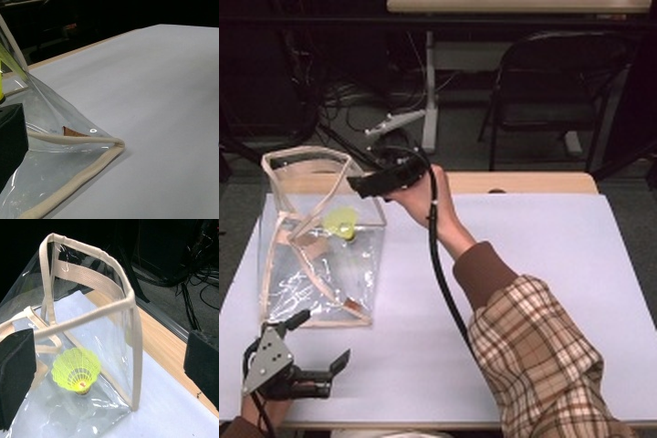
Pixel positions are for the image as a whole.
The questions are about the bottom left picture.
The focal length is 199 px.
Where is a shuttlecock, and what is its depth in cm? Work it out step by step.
Pixel: (77, 370)
Edge pixels: (56, 359), (96, 379)
Apparent size = sqrt((96 - 56)^2 + (379 - 359)^2) = 45 px
True size: about 6.0 cm
Depth = focal length * true size / apparent size = 199 * 6.0 / 45 = 26.5 cm
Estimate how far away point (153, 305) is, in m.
1.406
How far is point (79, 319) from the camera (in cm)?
15.7
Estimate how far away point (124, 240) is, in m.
1.373
